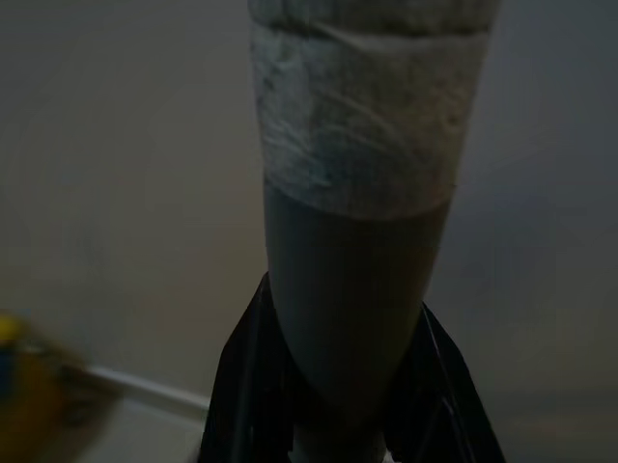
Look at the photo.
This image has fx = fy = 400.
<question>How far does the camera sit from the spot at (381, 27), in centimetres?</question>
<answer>5.9 cm</answer>
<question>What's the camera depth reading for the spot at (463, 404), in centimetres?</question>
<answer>6.4 cm</answer>
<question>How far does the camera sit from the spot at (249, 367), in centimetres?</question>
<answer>6.3 cm</answer>
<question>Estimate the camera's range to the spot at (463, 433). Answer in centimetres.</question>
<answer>6.1 cm</answer>
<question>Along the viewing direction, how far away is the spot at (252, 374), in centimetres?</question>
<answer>6.2 cm</answer>
